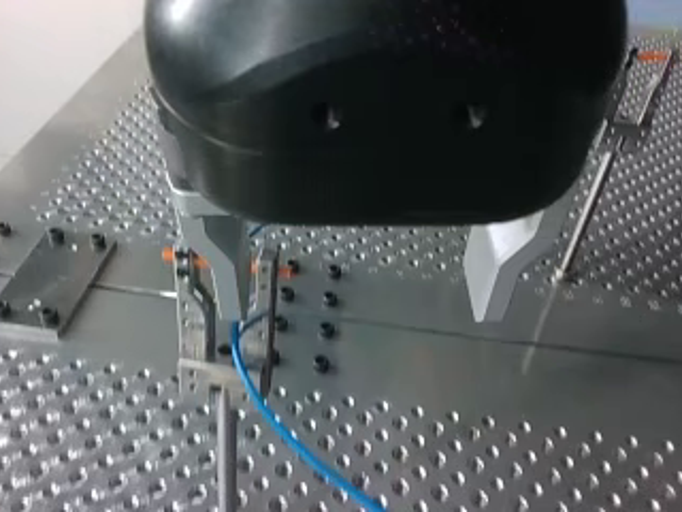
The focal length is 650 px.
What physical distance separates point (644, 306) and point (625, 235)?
0.293ft

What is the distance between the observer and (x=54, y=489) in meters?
0.31

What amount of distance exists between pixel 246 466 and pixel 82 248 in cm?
21.1

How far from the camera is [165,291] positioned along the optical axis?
0.43 metres

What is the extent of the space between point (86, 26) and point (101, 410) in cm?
144.5

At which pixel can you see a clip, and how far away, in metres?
(197,329), 0.217 metres

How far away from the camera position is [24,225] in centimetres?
47.3

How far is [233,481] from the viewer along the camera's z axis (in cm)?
26.8

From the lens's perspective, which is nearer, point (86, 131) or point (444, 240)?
point (444, 240)

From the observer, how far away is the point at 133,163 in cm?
55.7

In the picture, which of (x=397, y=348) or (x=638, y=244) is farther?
(x=638, y=244)

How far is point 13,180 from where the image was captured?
517 mm

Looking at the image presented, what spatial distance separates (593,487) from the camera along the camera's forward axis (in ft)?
1.12

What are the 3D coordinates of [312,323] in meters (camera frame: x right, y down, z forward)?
(-0.019, 0.044, 0.420)

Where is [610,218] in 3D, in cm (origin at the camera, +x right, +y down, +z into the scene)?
(22.6, -3.1, 55.7)

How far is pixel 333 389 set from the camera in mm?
376

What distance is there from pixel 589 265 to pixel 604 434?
0.539ft

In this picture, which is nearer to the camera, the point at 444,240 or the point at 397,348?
the point at 397,348
